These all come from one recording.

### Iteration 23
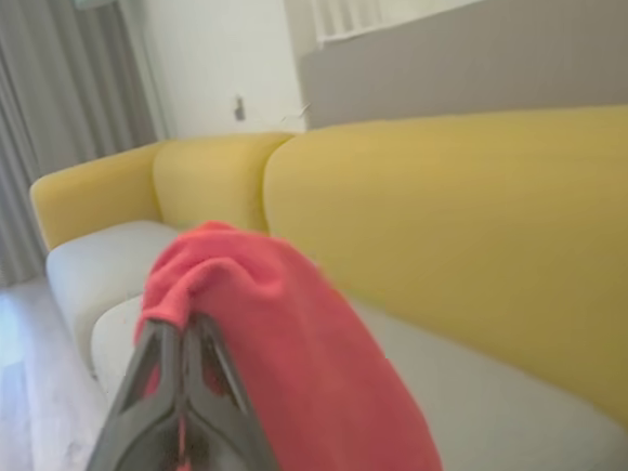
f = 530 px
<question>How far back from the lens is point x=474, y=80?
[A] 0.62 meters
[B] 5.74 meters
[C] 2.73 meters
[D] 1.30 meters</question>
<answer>[D] 1.30 meters</answer>
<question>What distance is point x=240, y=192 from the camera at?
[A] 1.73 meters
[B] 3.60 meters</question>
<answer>[A] 1.73 meters</answer>
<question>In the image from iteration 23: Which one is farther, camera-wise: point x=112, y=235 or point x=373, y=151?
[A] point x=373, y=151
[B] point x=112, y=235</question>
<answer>[B] point x=112, y=235</answer>
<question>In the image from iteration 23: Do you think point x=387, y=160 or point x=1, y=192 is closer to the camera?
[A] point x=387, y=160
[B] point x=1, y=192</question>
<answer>[A] point x=387, y=160</answer>

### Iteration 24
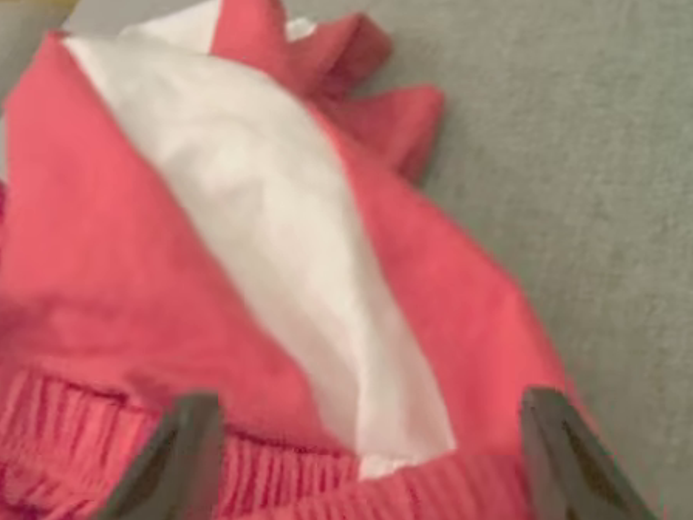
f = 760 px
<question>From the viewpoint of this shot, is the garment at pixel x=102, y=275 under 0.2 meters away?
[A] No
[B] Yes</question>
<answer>[B] Yes</answer>
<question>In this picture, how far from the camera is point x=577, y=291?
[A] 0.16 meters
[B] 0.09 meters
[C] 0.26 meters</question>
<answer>[A] 0.16 meters</answer>
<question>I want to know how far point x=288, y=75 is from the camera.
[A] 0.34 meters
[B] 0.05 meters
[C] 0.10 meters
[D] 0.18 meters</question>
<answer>[D] 0.18 meters</answer>

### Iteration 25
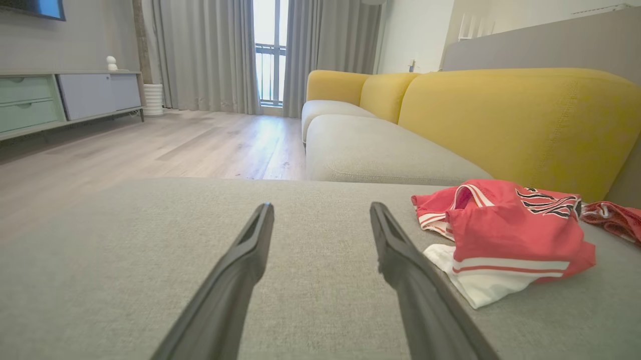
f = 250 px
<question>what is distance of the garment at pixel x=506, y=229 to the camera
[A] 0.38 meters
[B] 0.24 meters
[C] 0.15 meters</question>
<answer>[B] 0.24 meters</answer>
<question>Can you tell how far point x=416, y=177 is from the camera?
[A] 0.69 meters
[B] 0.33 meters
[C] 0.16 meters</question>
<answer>[A] 0.69 meters</answer>
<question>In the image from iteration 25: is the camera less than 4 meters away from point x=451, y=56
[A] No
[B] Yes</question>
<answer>[B] Yes</answer>
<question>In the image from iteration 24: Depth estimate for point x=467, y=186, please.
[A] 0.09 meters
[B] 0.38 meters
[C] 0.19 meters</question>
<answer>[C] 0.19 meters</answer>
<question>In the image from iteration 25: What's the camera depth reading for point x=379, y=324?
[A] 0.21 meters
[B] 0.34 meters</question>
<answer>[A] 0.21 meters</answer>
